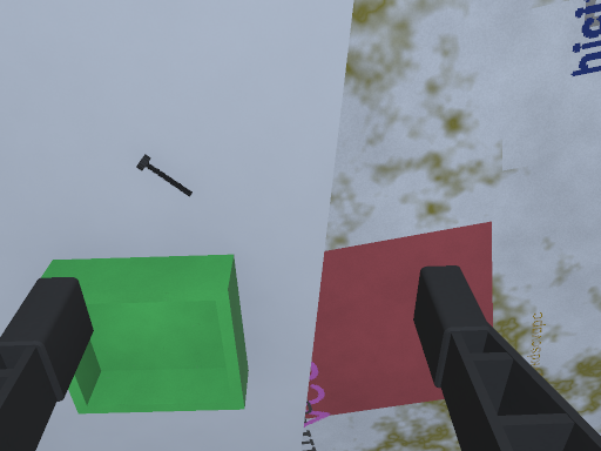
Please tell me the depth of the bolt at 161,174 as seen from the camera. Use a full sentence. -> In this image, the depth of the bolt at 161,174 is roughly 229 mm.
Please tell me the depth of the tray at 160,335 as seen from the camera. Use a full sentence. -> In this image, the depth of the tray at 160,335 is roughly 285 mm.
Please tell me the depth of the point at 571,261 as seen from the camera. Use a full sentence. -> In this image, the depth of the point at 571,261 is roughly 265 mm.
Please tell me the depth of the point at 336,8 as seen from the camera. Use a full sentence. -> In this image, the depth of the point at 336,8 is roughly 196 mm.
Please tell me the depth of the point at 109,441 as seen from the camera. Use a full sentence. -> In this image, the depth of the point at 109,441 is roughly 342 mm.
